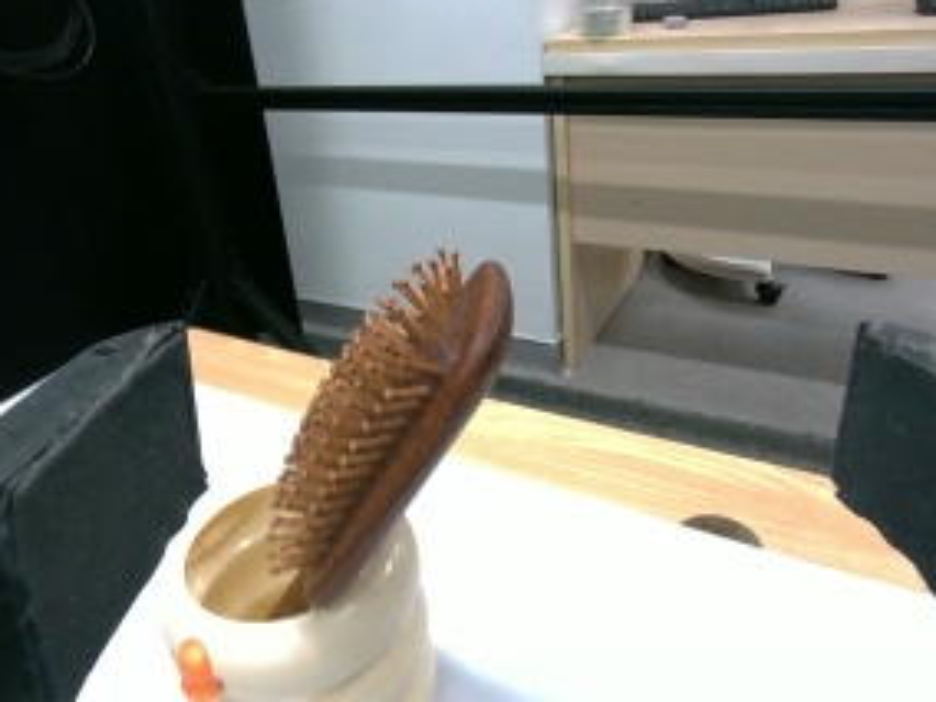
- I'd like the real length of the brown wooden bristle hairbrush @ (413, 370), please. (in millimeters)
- Around 127 millimeters, longest side.
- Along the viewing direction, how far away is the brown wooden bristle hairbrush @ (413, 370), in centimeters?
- The depth is 20.4 centimeters.
